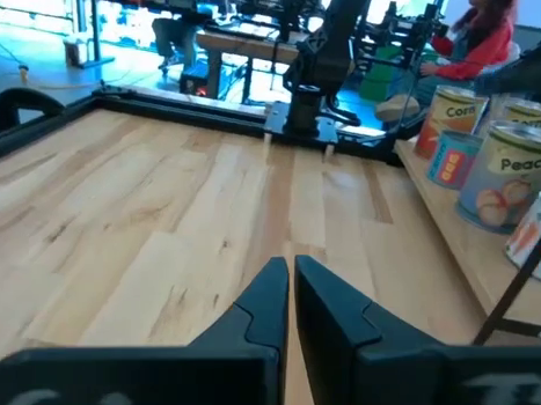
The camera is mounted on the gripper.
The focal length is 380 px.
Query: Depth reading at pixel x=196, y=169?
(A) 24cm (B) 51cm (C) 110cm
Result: B
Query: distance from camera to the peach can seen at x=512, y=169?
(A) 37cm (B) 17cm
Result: A
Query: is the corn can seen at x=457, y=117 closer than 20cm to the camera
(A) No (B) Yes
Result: A
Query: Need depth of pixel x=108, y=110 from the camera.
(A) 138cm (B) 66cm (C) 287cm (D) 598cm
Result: B
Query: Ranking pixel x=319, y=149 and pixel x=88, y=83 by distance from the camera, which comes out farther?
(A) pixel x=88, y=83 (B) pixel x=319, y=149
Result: A
